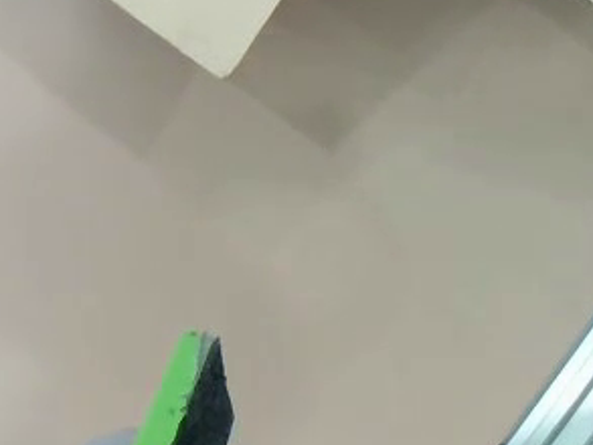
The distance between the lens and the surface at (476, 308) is 15.5 in.
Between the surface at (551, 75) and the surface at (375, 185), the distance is 4.6 in.
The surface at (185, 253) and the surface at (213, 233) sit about 0.8 in from each other.
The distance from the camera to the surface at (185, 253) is 16.0 in.
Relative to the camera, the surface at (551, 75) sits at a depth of 15.2 in.
